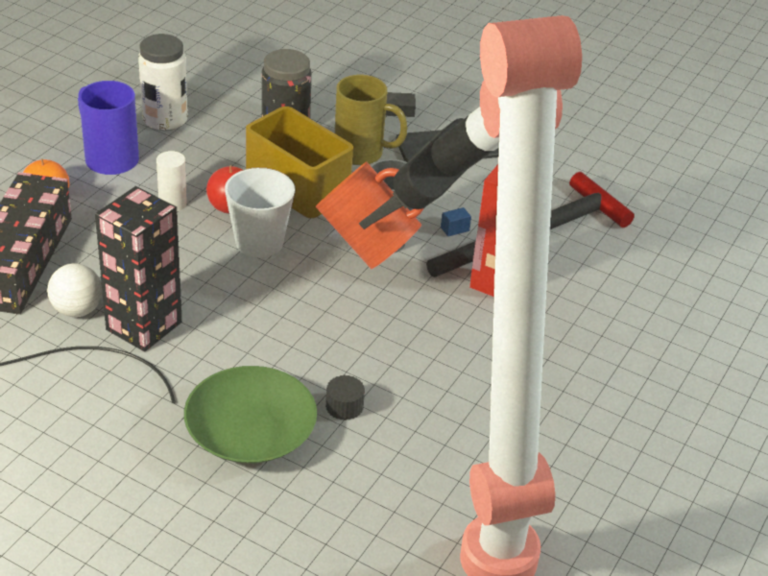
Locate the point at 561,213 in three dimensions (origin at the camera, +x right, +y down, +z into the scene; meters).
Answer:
(0.246, -0.103, 1.922)

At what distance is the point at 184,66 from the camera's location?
200.6 cm

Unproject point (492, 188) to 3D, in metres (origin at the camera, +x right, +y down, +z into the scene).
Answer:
(0.135, -0.123, 1.712)

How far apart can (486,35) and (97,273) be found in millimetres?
789

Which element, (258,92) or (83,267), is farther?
(258,92)

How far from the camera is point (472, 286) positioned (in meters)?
1.823

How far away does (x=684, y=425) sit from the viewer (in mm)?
1661

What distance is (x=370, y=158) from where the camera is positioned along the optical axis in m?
2.016

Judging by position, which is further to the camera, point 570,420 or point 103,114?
point 103,114

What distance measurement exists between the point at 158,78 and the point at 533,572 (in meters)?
0.931

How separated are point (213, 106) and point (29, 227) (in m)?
0.448

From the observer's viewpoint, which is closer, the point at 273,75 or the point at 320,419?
the point at 320,419

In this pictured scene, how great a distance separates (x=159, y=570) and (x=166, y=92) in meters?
0.803

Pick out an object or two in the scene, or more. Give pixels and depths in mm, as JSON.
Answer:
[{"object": "box", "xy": [139, 267], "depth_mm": 1609}, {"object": "block", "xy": [402, 102], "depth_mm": 2114}]

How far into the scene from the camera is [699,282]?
1.865 metres

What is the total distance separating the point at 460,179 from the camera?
2.009m

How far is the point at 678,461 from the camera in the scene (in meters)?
1.617

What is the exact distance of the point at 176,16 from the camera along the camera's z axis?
2301 mm
